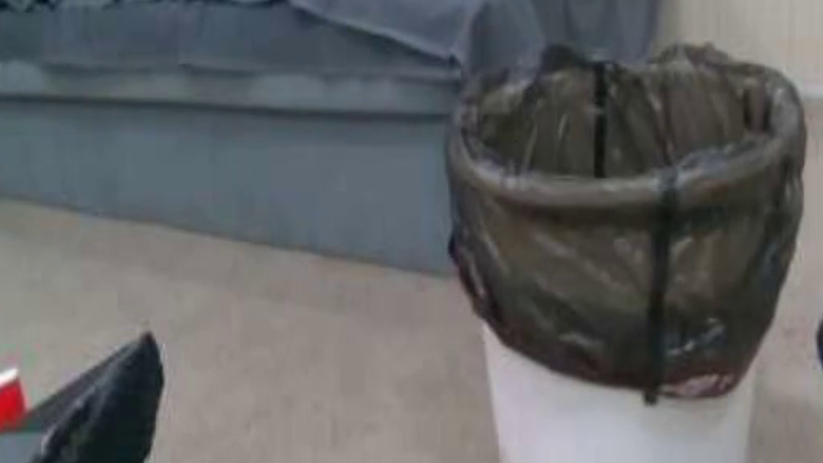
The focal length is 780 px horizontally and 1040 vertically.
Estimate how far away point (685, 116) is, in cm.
63.0
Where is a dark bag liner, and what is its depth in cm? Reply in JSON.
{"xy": [626, 196], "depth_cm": 46.9}
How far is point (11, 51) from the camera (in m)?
1.37
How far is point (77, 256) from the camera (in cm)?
124.7
